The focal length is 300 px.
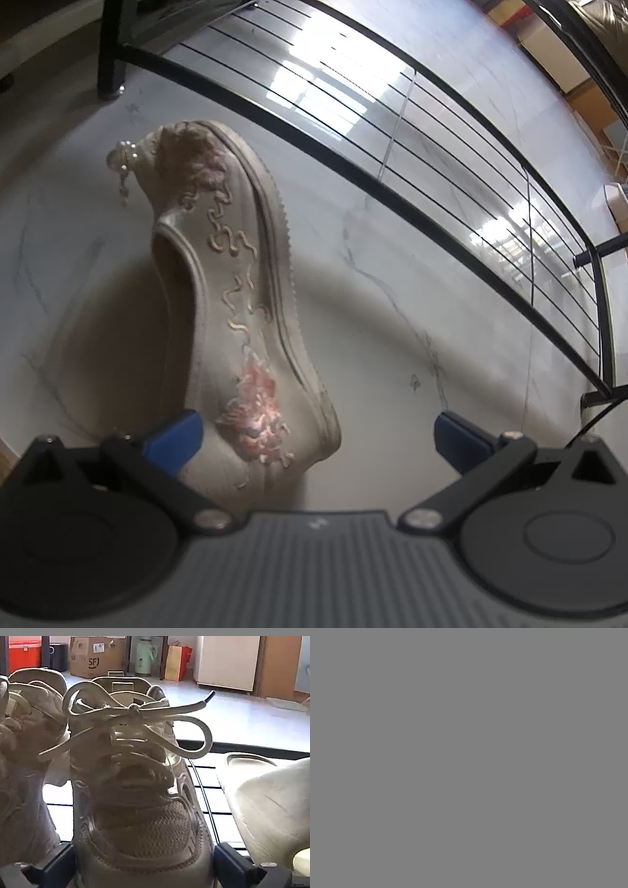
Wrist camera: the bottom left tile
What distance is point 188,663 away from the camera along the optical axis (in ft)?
8.713

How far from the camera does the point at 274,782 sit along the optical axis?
209 millimetres

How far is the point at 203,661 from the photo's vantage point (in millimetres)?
2331

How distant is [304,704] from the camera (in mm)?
2268

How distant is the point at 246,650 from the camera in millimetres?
2257

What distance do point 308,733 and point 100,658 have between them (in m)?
1.781

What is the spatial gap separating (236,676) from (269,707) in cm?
48.5

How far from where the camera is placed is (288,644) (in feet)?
7.093

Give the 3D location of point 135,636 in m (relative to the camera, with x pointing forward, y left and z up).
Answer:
(2.564, 0.165, 1.119)

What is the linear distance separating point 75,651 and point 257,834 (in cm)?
260.7

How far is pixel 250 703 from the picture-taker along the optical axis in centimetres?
208.2

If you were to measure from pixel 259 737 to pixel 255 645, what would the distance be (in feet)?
4.144

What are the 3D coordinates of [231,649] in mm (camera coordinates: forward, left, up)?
(2271, -610, 896)

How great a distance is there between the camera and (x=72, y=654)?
8.149ft

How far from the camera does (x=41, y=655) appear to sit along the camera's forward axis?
241.0 centimetres

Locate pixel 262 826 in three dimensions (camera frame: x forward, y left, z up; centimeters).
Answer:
(19.0, -7.1, -4.2)

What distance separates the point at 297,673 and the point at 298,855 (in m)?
2.494
